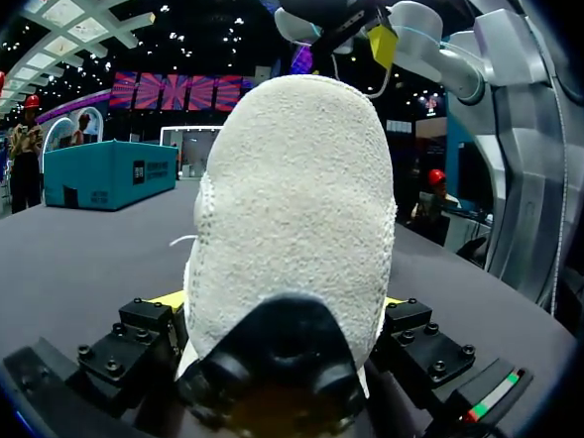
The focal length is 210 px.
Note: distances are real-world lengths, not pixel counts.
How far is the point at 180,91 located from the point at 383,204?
19.860ft

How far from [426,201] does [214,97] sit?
538.2 cm

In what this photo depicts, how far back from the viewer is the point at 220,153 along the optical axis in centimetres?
6.0

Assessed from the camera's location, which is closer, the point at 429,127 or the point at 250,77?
the point at 429,127

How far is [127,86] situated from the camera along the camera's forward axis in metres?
3.419

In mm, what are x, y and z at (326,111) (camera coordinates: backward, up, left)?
(-60, 34, -11)

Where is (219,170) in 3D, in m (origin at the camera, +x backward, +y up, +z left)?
(-0.060, 0.014, 0.022)

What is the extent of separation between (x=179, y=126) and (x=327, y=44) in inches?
220.48

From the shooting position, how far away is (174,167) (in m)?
0.609

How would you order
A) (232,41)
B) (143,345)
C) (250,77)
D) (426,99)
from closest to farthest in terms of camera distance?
(143,345)
(426,99)
(232,41)
(250,77)

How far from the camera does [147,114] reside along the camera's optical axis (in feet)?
13.111

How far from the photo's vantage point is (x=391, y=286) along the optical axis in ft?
0.592

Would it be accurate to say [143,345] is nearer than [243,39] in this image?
Yes

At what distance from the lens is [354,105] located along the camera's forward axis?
62mm

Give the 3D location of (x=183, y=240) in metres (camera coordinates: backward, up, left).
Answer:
(-0.241, -0.027, 0.137)

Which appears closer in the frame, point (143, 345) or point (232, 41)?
point (143, 345)

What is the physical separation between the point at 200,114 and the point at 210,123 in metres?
0.379

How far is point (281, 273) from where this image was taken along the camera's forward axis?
0.055 m

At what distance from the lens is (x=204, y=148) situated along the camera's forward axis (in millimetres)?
4874

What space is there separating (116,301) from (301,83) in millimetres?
179

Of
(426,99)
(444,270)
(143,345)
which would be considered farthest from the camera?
(426,99)

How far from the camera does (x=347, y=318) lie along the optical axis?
54 millimetres

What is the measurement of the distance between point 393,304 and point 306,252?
0.178 ft
